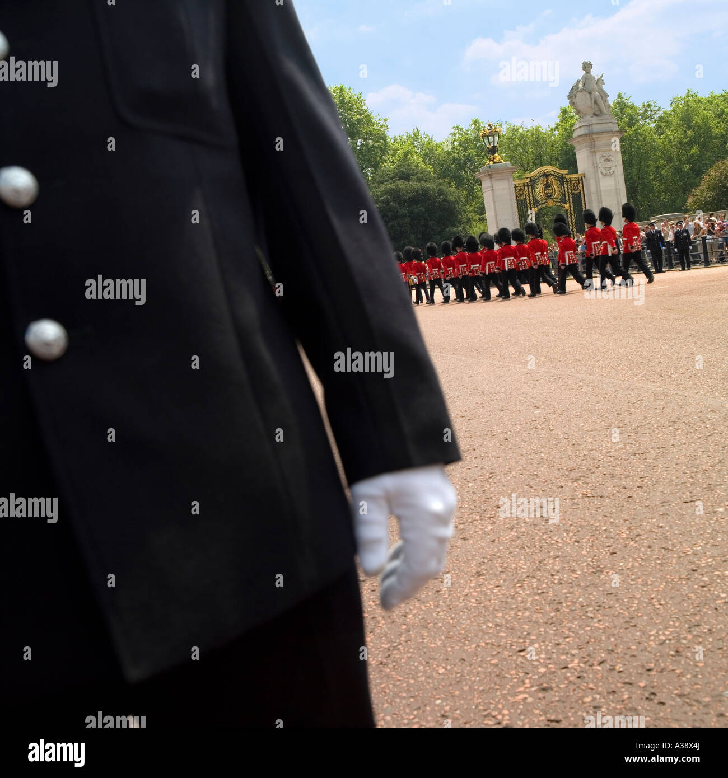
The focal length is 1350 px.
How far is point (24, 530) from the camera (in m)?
1.484
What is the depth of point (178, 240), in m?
1.489
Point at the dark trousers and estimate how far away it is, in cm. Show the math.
Position in the image: (243, 678)
Endpoints: (15, 719), (361, 650)
Size in pixels = √((361 - 15)² + (719 - 650)²) = 353 px
True size ≈ 38.8 cm
Distance = focal length × true size / size in pixels = 1350 × 38.8 / 353 = 148.4 cm
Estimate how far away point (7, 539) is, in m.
1.484
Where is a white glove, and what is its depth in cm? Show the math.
Position in the image: (416, 528)
Endpoints: (390, 608), (413, 468)
Size in pixels = √((413 - 390)² + (608 - 468)²) = 142 px
True size ≈ 15.7 cm
Distance = focal length × true size / size in pixels = 1350 × 15.7 / 142 = 149.3 cm
